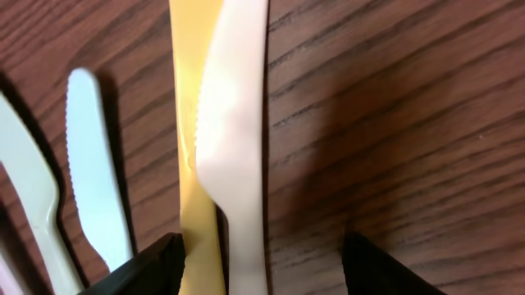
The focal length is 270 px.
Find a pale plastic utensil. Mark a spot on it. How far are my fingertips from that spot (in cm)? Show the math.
Where the fingertips would meet: pixel (259, 244), depth ≈ 9.5 cm
Pale plastic utensil: pixel (228, 134), depth ≈ 9.1 cm
Forward = object depth - fingertip depth = 9.1 - 9.5 = -0.4 cm
Right of the fingertips ≈ -1.1 cm
Down from the fingertips ≈ -3.9 cm
Distance = √(forward² + right² + down²) = √((-0.4)² + (-1.1)² + (-3.9)²) = 4.1 cm
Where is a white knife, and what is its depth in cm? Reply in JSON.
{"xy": [92, 168], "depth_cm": 10.5}
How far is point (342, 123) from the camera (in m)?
0.087
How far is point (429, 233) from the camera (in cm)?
8.9
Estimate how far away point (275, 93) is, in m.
0.090
